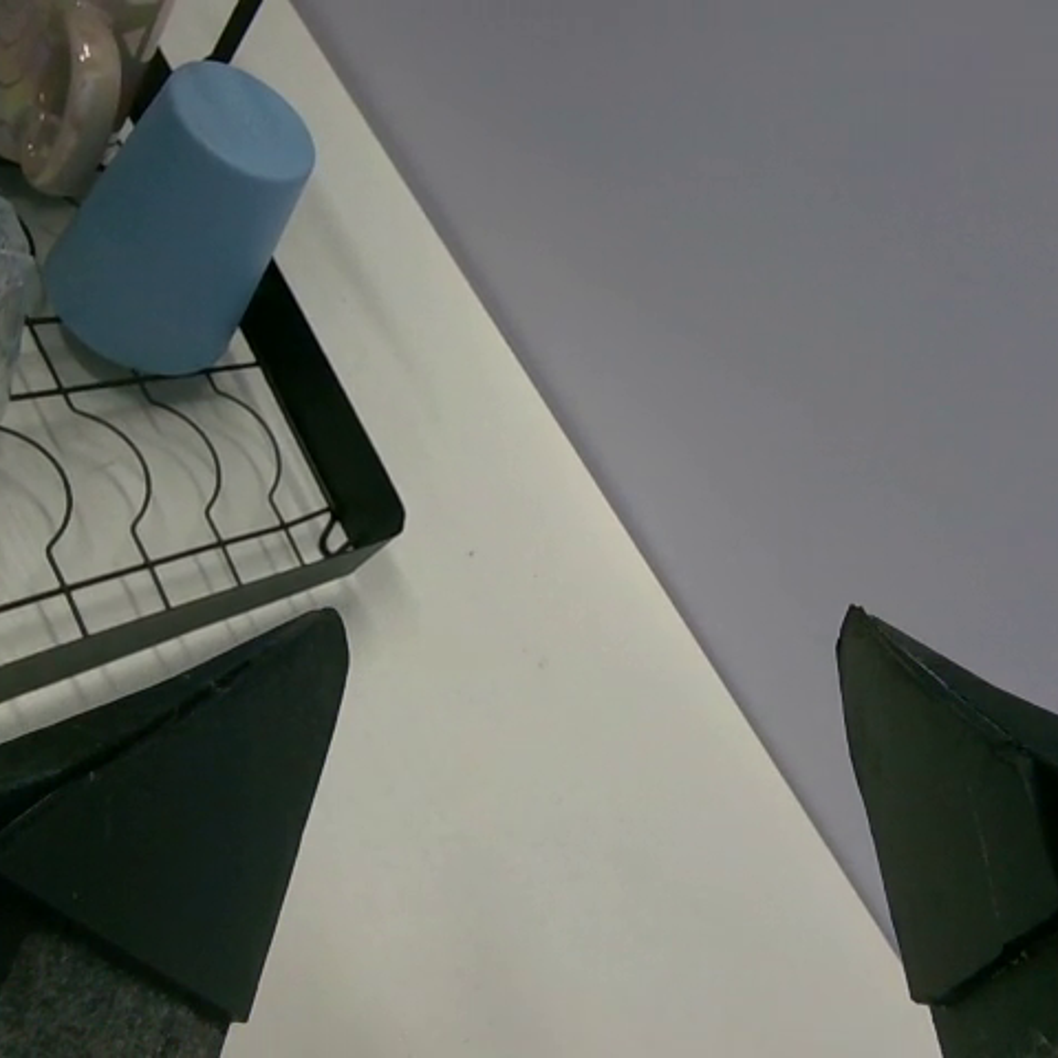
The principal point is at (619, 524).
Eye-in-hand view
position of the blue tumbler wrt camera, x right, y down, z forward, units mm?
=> [-204, -110, 376]
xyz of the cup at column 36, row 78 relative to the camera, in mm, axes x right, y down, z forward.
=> [-254, -195, 374]
